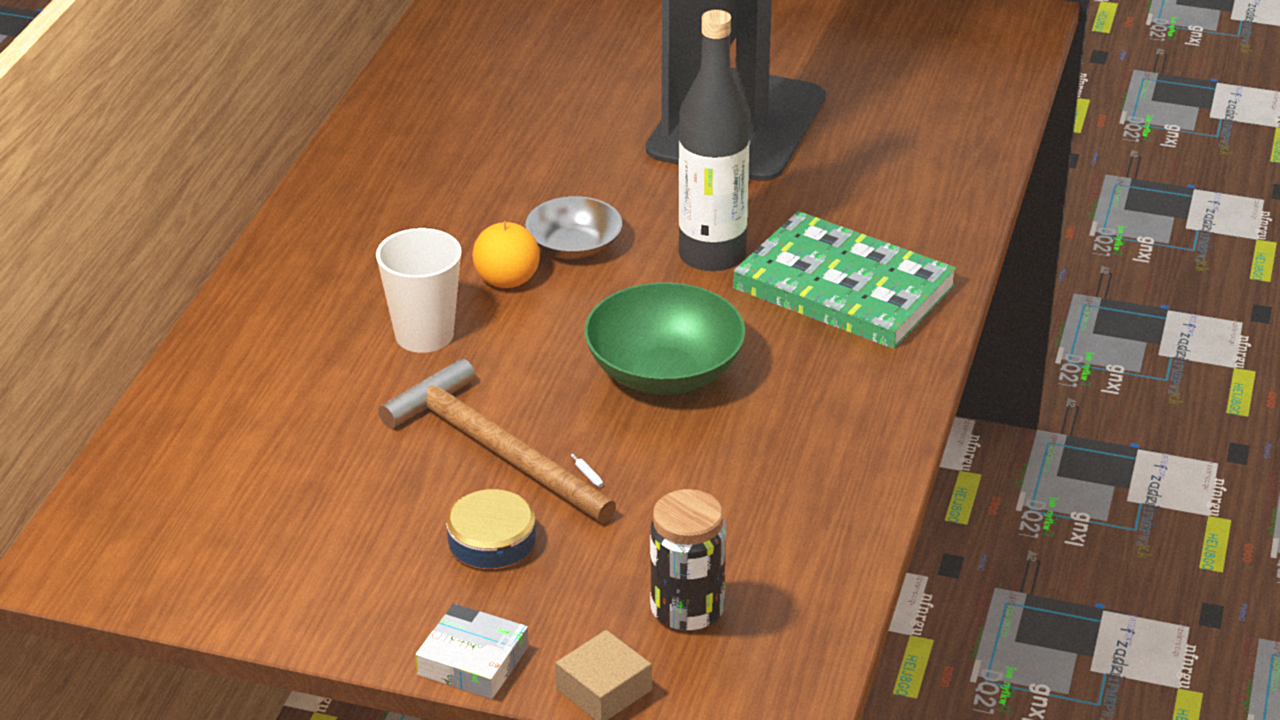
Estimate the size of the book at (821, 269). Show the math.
Actual size ≈ 20.6 cm
Endpoints: (760, 246), (930, 310)
Size in the image = sqrt((930 - 760)^2 + (310 - 246)^2) = 182 px
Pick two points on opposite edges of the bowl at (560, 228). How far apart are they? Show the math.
Actual size ≈ 10.6 cm
Endpoints: (526, 228), (620, 228)
Size in the image = 620 - 526 = 94 px
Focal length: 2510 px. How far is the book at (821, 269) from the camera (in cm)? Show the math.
Depth = focal length * actual size / size in the image = 2510 * 20.6 / 182 = 284.1 cm
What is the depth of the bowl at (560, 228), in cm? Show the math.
Depth = focal length * actual size / size in the image = 2510 * 10.6 / 94 = 283.0 cm
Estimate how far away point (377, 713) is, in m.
3.24
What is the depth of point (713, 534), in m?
2.27
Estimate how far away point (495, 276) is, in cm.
272.9
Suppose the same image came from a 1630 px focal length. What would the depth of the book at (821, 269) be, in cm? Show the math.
Depth = focal length * actual size / size in the image = 1630 * 20.6 / 182 = 184.5 cm
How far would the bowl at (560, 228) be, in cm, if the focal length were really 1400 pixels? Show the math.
Depth = focal length * actual size / size in the image = 1400 * 10.6 / 94 = 157.9 cm
